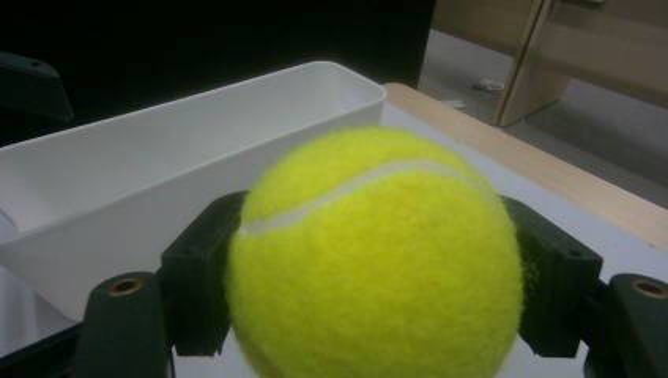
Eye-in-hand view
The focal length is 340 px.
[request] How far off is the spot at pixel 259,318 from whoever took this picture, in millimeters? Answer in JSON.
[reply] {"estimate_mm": 54}
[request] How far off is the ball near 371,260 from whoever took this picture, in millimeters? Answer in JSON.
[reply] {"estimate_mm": 49}
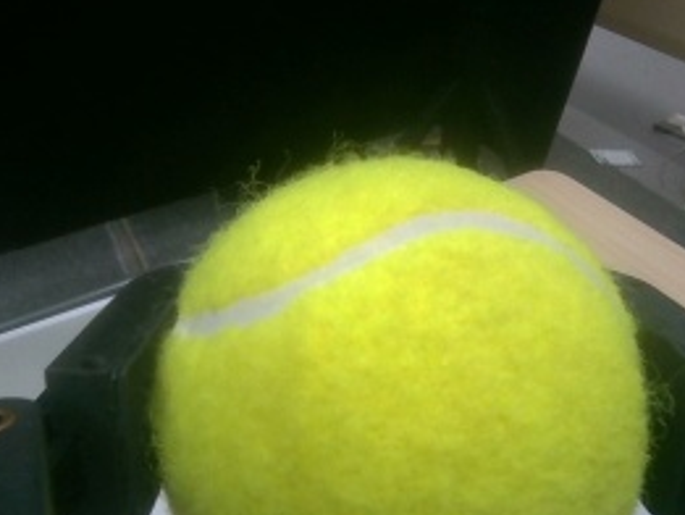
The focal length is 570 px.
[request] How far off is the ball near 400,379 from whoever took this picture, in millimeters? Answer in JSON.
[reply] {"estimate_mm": 52}
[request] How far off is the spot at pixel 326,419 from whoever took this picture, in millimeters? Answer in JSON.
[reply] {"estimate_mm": 51}
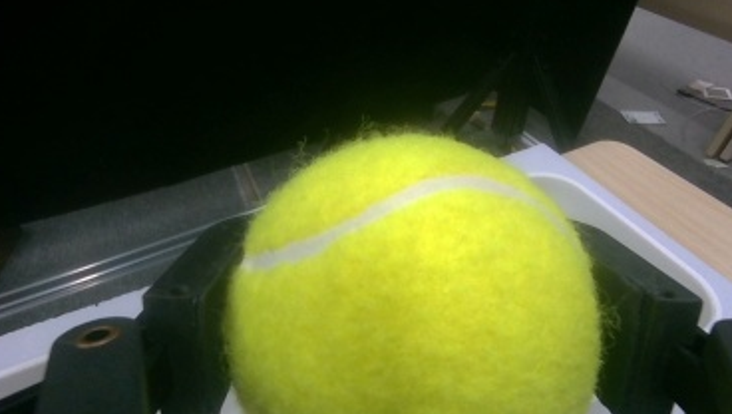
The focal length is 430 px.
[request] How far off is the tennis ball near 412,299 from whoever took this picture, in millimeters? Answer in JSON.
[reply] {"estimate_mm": 49}
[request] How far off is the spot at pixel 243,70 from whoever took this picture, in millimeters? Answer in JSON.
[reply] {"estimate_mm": 1026}
